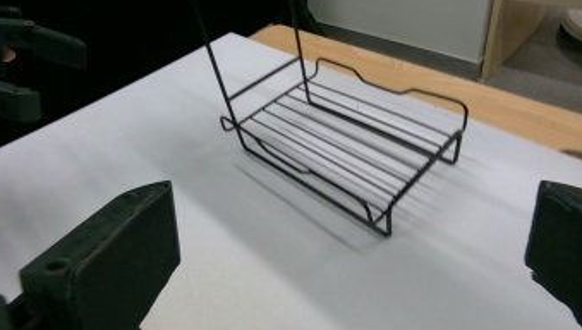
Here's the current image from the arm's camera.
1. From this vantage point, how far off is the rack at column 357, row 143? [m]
~0.395 m
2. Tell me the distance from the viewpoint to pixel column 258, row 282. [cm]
~29.7 cm
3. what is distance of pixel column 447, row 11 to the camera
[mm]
~1388 mm
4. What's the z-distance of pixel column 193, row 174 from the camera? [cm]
~40.9 cm
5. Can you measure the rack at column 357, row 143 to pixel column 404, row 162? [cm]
~5.6 cm
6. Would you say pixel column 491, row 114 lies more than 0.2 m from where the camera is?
Yes
